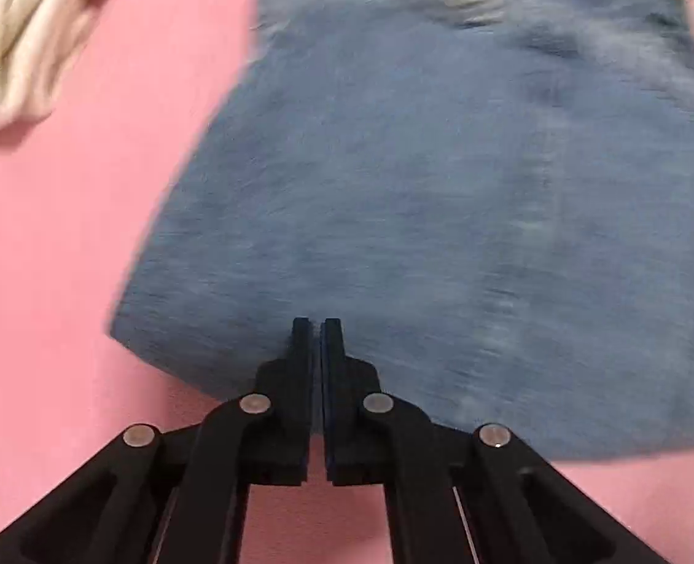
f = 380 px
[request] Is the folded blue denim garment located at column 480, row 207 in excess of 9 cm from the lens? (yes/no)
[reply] yes
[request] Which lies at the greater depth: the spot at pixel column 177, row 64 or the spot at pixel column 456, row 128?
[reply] The more distant is the spot at pixel column 177, row 64.
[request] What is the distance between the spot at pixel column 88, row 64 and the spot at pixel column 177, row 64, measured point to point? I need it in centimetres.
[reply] 9.3 cm or so.
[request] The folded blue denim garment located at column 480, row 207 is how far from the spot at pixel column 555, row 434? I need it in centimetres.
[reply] It comes to 10.4 cm.
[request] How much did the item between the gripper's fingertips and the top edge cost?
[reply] The photo doesn't show what it cost, so I can't tell.
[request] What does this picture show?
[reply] A black two-fingered gripper is over a blue denim-like piece of clothing on a pink surface, with part of a pale cloth in the top left corner.
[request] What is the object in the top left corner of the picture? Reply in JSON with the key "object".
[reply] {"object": "pale cream-coloured cloth"}
